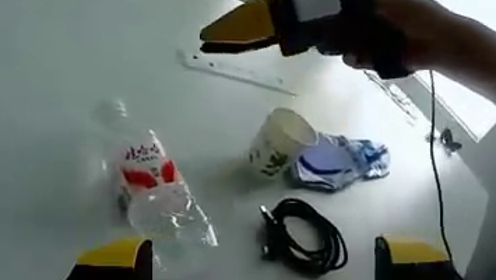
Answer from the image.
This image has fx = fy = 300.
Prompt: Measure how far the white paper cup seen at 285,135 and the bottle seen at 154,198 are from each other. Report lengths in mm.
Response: That's roughly 173 mm.

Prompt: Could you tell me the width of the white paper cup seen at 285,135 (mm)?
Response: About 58 mm across.

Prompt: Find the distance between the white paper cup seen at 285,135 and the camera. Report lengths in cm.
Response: 33.6 cm from the camera.

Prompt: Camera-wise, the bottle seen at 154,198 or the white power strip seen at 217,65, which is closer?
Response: The bottle.

